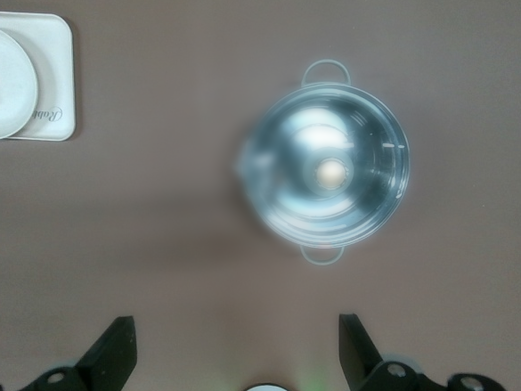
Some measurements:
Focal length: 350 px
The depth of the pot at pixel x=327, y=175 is 0.465 m.
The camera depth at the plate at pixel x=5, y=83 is 0.629 m.
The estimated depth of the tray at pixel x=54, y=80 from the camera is 0.625 m.
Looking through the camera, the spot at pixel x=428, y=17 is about 0.581 m away.
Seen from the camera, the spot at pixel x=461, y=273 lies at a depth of 0.656 m.
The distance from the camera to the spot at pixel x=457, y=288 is 0.662 m.
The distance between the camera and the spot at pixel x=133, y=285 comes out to 0.693 m.
